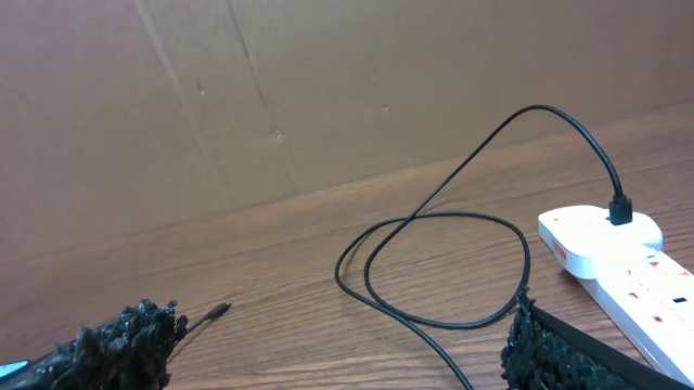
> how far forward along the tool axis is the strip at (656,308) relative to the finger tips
116 millimeters
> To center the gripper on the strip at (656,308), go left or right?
right
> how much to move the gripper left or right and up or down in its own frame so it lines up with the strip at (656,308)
216 millimeters to the right, 101 millimeters down
